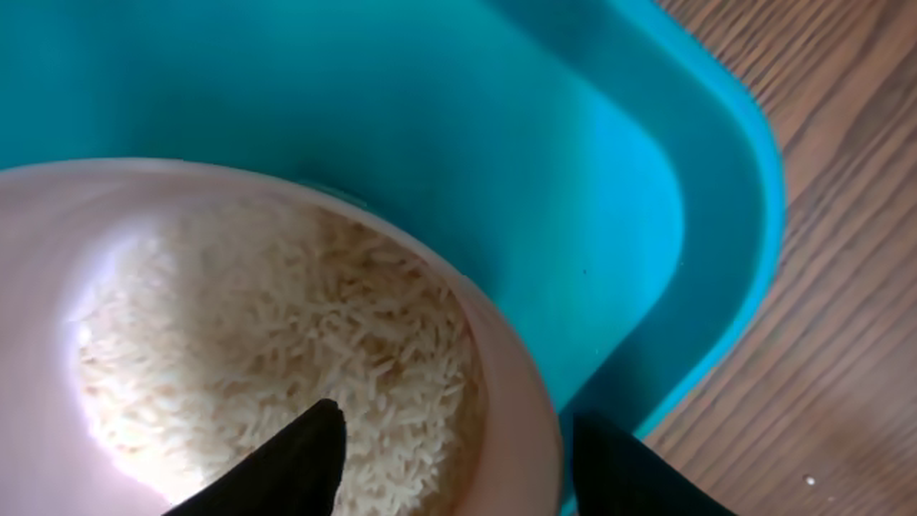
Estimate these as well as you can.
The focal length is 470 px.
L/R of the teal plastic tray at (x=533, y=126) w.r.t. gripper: right
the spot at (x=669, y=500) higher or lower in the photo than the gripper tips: lower
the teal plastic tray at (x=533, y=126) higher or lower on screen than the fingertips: higher
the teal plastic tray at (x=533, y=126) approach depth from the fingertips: 4 cm
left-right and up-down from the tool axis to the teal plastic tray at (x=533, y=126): 2 cm to the right and 5 cm up
